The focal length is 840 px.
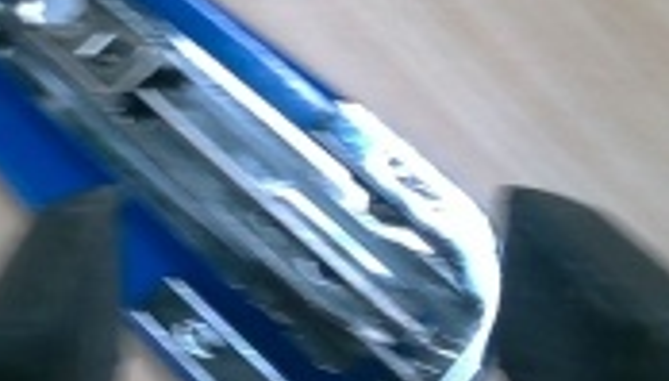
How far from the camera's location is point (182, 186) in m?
0.152

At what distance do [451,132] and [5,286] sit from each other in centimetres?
10.5

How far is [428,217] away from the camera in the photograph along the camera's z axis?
0.511 feet

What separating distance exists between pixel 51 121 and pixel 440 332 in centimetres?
8.1

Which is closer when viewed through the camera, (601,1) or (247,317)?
(247,317)

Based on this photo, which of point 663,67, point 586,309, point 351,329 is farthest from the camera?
point 663,67

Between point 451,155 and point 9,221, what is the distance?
0.086 meters

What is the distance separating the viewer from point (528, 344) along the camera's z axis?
0.309 ft

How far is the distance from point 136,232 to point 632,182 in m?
0.093

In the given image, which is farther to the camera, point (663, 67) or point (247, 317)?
point (663, 67)

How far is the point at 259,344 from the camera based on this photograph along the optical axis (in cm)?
14.6

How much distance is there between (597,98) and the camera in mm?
169

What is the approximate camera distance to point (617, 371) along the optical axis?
0.077 meters

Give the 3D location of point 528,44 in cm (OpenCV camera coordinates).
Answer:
(3.8, -2.9, 17.2)

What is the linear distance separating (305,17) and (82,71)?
46 millimetres

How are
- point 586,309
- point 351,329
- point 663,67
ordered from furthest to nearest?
1. point 663,67
2. point 351,329
3. point 586,309

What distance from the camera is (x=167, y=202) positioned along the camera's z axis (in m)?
0.151

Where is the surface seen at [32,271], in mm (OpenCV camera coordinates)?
(-30, 8, 80)

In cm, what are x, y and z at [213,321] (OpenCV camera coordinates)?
(-2.2, 2.3, 14.7)

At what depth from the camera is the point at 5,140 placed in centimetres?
15.5

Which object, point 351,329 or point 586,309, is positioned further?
point 351,329

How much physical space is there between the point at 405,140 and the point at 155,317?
0.058 m

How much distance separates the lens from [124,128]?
0.506ft
